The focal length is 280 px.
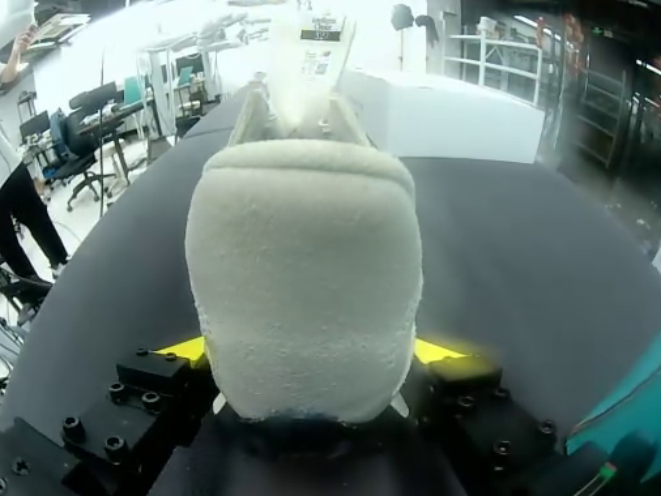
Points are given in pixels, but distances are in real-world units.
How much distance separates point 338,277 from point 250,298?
21 mm

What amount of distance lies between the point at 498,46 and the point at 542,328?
4.412 m

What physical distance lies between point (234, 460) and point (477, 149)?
17.48 inches

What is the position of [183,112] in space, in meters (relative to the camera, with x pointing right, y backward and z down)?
(-1.867, -2.869, -1.735)

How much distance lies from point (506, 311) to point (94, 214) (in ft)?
8.781

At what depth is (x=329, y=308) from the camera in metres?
0.064

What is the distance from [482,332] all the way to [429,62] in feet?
16.821

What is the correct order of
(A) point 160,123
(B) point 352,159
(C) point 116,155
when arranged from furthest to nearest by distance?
1. (C) point 116,155
2. (A) point 160,123
3. (B) point 352,159

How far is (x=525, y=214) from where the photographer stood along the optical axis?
244mm

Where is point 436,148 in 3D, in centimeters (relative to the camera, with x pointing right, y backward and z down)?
(15.1, -35.0, -13.9)

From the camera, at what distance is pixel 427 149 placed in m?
0.350

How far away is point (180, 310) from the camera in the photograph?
0.521 feet

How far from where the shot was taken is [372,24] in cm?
330.3

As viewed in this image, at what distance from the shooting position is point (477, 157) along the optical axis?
36.3 cm

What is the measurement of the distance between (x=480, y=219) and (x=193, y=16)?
6.037 ft

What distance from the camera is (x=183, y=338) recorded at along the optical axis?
0.142 meters

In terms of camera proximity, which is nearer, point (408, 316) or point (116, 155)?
point (408, 316)

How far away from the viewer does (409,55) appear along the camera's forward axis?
368.7 centimetres

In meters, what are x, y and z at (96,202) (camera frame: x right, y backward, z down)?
(-2.218, -1.895, -0.414)

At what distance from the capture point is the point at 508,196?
0.273 metres

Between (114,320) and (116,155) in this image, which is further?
(116,155)

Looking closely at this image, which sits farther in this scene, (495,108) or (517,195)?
(495,108)

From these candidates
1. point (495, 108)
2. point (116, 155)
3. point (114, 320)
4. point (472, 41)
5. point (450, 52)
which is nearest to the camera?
point (114, 320)
